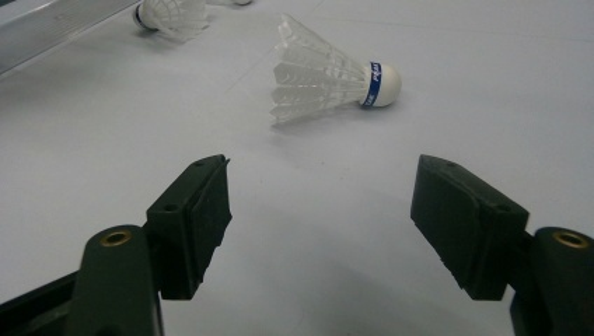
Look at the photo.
the camera and point (62, 220) less than 10 cm apart?
Answer: No.
the camera and the lone shuttlecock at (329, 73) less than 12 cm apart?
Answer: No.
the camera and point (533, 67) less than 9.9 cm apart?
Answer: No.
the camera and point (577, 128) less than 10 cm apart?
Answer: No.
the camera and point (38, 254) less than 25 cm apart?
Answer: Yes.
